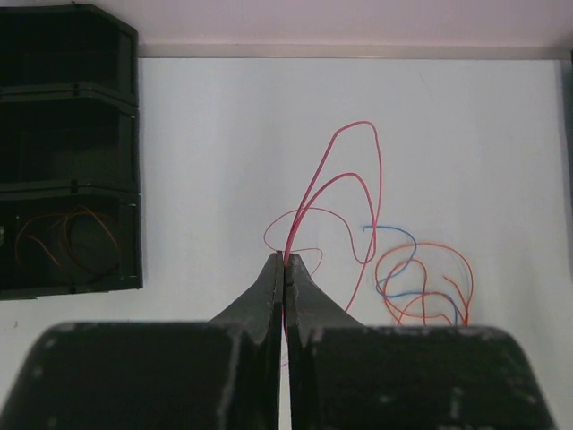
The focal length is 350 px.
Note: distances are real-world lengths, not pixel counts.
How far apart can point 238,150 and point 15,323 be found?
0.369 m

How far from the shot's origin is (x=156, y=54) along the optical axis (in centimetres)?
52.4

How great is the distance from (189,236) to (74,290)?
5.82 inches

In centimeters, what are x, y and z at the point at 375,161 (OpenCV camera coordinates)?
(12.6, -8.2, 51.1)

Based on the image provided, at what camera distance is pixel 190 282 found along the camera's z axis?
1.530 feet

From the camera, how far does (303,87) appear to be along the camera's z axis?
0.527 meters

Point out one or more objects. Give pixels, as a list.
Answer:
- pink cable [358, 126]
- red cable [421, 243]

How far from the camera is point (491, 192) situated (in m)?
0.513

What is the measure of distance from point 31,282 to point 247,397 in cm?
53.1

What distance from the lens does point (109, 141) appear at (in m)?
0.490

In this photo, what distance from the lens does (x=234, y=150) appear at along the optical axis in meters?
0.503

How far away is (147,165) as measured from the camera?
494 millimetres

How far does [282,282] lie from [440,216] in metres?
0.450

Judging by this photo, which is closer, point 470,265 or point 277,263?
point 277,263

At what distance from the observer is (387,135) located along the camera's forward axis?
1.705 feet

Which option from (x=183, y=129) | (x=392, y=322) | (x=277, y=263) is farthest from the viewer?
(x=183, y=129)

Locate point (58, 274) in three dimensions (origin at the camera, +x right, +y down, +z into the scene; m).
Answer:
(-0.305, 0.075, 0.458)
